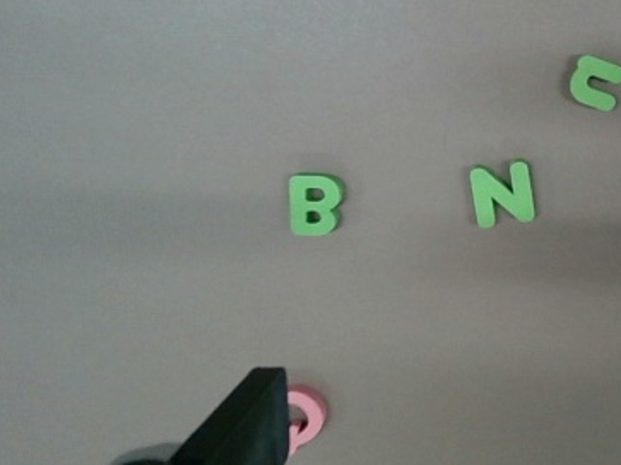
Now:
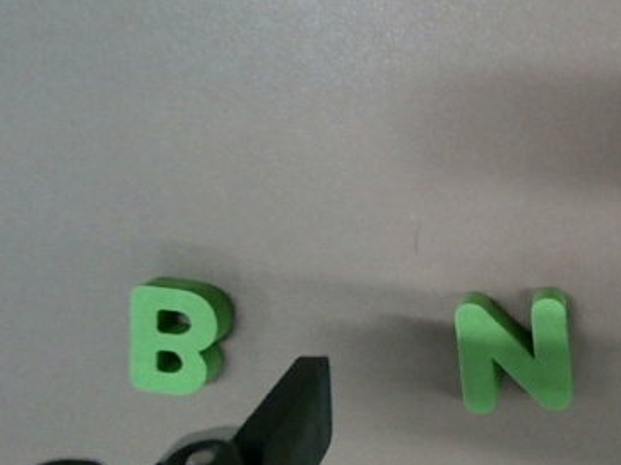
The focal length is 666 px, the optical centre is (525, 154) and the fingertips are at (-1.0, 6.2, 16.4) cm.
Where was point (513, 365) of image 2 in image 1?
[502, 199]
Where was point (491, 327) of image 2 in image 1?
[490, 180]
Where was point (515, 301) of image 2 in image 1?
[500, 167]
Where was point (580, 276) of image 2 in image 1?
[534, 149]
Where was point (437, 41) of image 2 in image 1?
[449, 31]
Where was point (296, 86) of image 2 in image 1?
[373, 60]
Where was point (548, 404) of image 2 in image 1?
[522, 218]
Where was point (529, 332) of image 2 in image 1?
[509, 181]
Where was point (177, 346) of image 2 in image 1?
[317, 207]
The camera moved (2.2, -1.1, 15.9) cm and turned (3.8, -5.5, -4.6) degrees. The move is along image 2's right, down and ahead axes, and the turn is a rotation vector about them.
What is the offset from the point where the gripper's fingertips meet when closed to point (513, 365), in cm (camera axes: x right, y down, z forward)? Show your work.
Same point in image 1: (502, 199)
Lens distortion: small
Corrected for the turn = (502, 199) rotated by (-3.8, 5.5, 4.6) degrees = (561, 244)
Parallax in y = 244 - 365 = -121 px
Pixels from centre = 244 - 154 = 90 px
Depth = (focal length × move down - pixels from centre × move ahead) / parallax = (666 × (-1.1) - 90 × 15.9) / (-121) = (-732.6 - 1431) / (-121) = -2163.6 / (-121) = 17.9 cm
Right of the camera = (x - centre x) × depth / focal length = (513 - 525) × 17.9 / 666 = -0.3 cm
Down from the camera = (y - centre y) × depth / focal length = (365 - 154) × 17.9 / 666 = 5.7 cm
From the fingertips = (right, down, depth) - fingertips = (-0.3, 5.7, 17.9) - (-1.0, 6.2, 16.4) = (0.7, -0.5, 1.5) cm
If I closed now, would that point be between the fingertips? no
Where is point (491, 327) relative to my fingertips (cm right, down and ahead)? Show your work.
Same point in image 1: (490, 180)
Lens distortion: small
Corrected for the turn = (490, 180) rotated by (-3.8, 5.5, 4.6) degrees = (550, 224)
Parallax in y = 224 - 327 = -103 px
Pixels from centre = 224 - 154 = 70 px
Depth = (focal length × move down - pixels from centre × move ahead) / parallax = (666 × (-1.1) - 70 × 15.9) / (-103) = (-732.6 - 1113) / (-103) = -1845.6 / (-103) = 17.9 cm
Right of the camera = (x - centre x) × depth / focal length = (491 - 525) × 17.9 / 666 = -0.9 cm
Down from the camera = (y - centre y) × depth / focal length = (327 - 154) × 17.9 / 666 = 4.6 cm
From the fingertips = (right, down, depth) - fingertips = (-0.9, 4.6, 17.9) - (-1.0, 6.2, 16.4) = (0.1, -1.6, 1.5) cm
If I closed now, would that point be between the fingertips? no
